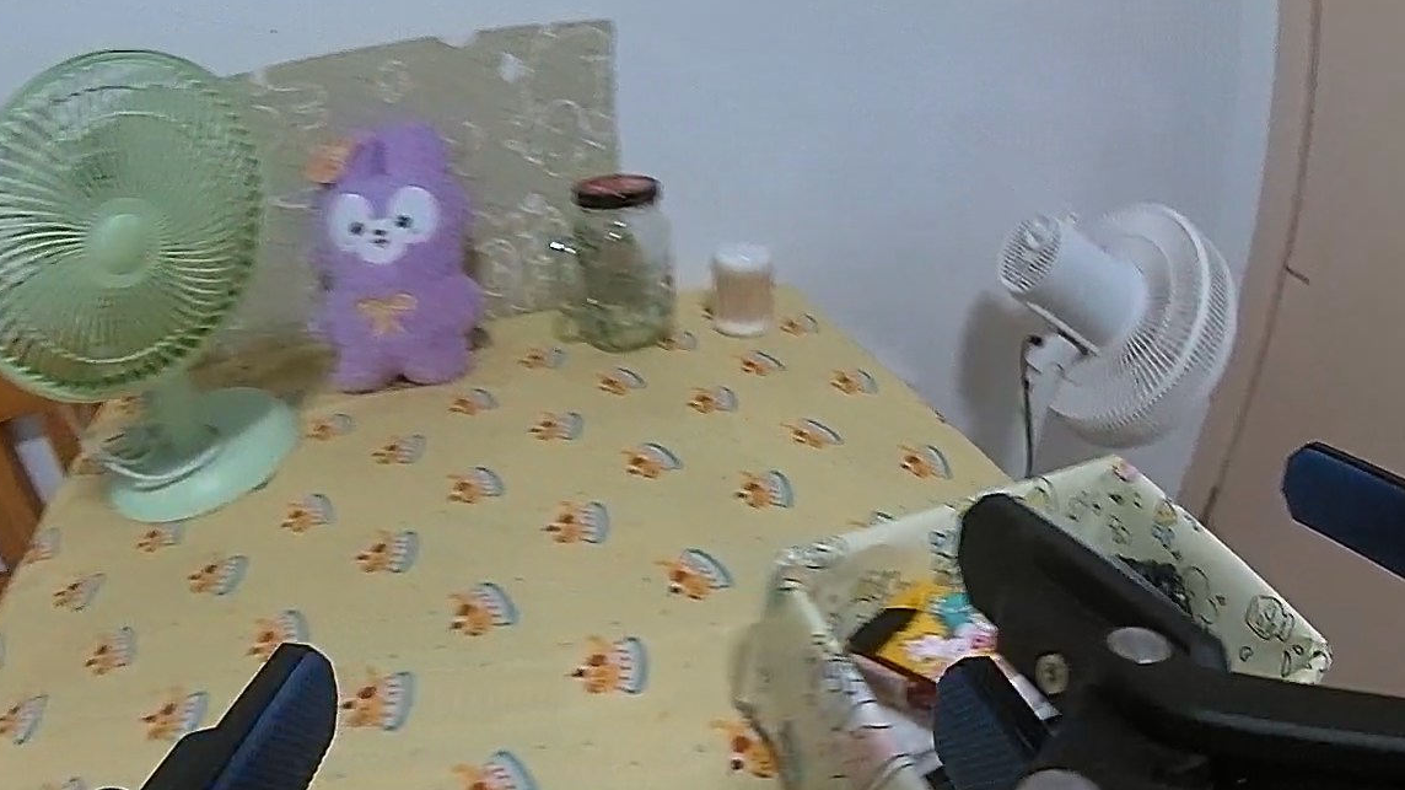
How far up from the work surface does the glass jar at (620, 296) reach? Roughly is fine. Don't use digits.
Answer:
Fourteen centimetres
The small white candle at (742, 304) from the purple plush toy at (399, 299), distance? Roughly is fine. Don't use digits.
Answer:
Thirty centimetres
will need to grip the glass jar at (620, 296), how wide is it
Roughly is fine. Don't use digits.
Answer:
Nine centimetres
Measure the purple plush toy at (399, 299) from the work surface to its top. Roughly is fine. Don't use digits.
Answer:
Nineteen centimetres
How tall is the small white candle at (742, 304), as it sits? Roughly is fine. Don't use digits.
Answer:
Seven centimetres
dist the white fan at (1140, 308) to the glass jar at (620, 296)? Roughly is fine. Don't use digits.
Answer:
Fifty-six centimetres
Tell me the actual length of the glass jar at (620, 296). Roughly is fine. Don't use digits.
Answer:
Fifteen centimetres
